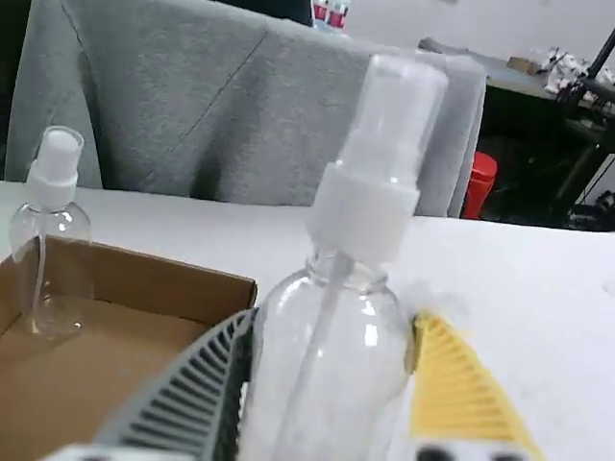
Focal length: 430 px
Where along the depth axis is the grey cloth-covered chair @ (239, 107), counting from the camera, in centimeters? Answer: About 48.6 cm.
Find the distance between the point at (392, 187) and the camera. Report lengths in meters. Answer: About 0.096 m.
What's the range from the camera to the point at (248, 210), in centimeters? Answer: About 52.4 cm.
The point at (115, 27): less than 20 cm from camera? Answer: Nope.
